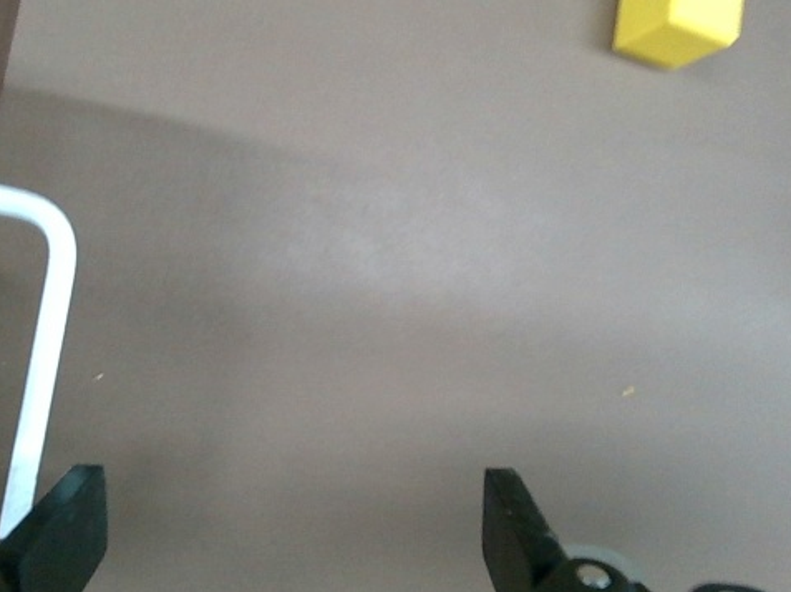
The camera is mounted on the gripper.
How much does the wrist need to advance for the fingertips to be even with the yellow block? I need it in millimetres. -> 238
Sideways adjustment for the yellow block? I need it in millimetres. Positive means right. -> 219
